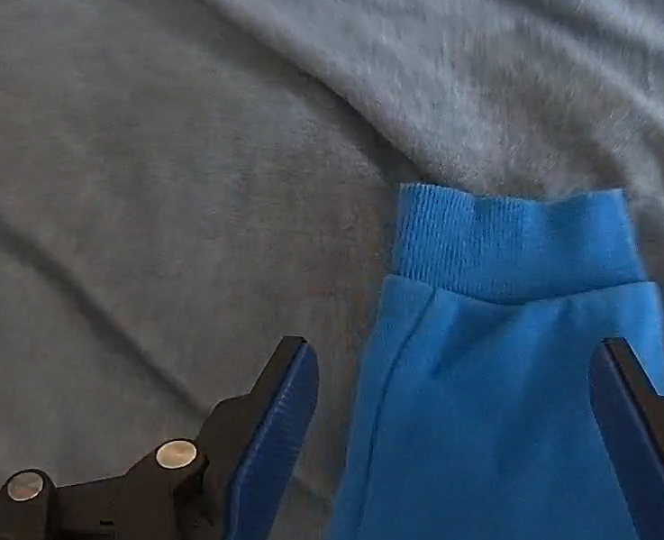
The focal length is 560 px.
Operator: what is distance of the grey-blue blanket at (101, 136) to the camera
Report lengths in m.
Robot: 0.233 m.
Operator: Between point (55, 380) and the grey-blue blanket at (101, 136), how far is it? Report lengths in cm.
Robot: Just about 10.8 cm.
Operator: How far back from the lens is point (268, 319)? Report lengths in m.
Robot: 0.208 m, roughly.
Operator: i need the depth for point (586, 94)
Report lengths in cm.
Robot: It's 21.0 cm away.
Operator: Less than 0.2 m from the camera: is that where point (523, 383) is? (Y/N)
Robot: Y
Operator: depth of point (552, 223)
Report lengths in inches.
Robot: Around 6.3 in.
